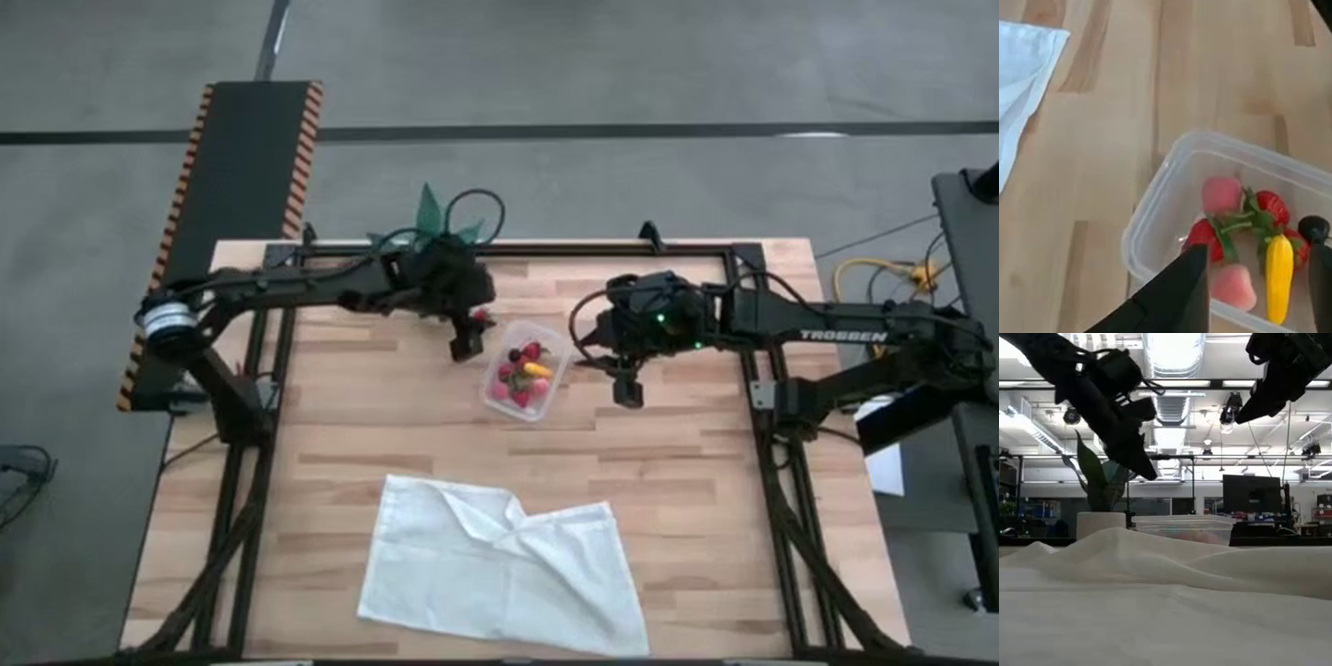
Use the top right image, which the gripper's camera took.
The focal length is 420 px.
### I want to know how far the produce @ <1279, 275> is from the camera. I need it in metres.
0.269 m

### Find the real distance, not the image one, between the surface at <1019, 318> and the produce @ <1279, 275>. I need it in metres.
0.178 m

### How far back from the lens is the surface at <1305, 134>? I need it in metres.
0.376 m

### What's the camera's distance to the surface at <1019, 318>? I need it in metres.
0.295 m

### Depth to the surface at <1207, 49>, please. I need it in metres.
0.437 m

